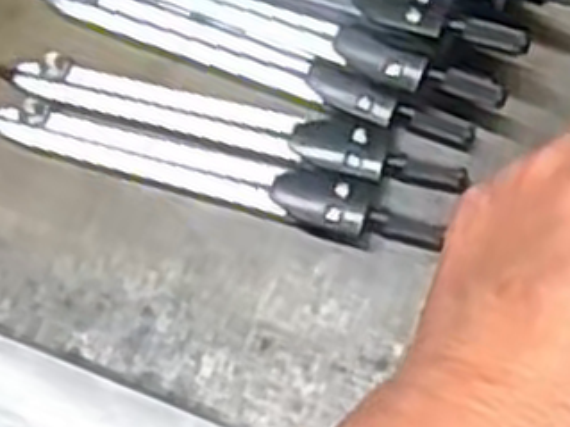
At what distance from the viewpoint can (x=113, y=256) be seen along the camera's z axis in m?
0.322

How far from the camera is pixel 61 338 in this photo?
1.045 feet

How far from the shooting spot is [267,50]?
32.1 centimetres

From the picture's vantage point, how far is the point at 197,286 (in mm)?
318

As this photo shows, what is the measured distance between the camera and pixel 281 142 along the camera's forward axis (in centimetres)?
31.7

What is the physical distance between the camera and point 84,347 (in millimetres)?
317

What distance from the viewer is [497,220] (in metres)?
0.260

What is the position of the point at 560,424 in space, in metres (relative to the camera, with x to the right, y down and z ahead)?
(0.047, 0.036, 0.231)

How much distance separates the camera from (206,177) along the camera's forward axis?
32.0cm

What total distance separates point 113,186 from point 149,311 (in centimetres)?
3.3

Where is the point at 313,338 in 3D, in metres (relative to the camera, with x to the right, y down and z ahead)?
(0.007, 0.028, 0.310)

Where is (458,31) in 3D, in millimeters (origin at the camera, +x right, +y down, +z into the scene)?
(38, -40, 293)

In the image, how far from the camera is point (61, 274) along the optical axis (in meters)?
0.323
